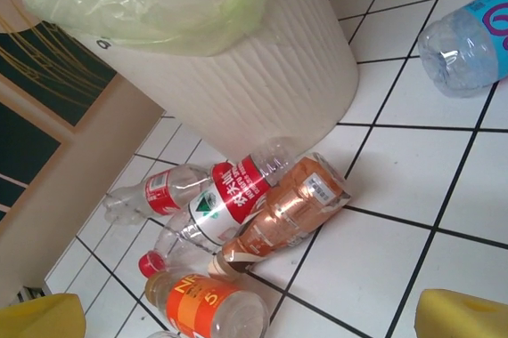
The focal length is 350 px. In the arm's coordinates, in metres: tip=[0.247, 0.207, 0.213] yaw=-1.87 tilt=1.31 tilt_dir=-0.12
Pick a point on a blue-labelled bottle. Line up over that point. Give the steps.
Blue-labelled bottle: at (471, 48)
Going straight down, the gripper lands: below the picture
Offset right in the picture ≈ 0.132 m
Offset up in the picture ≈ 0.233 m
Picture right, in the arm's axes = (cos(yaw), sin(yaw)) = (cos(-1.87), sin(-1.87)) = (-0.295, -0.956)
Picture up, in the arm's axes = (-sin(yaw), cos(yaw)) = (0.956, -0.295)
Move = offset right * picture right + offset up * picture up = 0.132 * (-0.295, -0.956) + 0.233 * (0.956, -0.295) = (0.184, -0.195) m
Goal = tip + move = (0.247, 0.207) + (0.184, -0.195) = (0.431, 0.012) m
Distance to move = sqrt(0.184^2 + (-0.195)^2) = 0.268 m
Lined up before the move (within 0.02 m)? 0.268 >= 0.02, so no
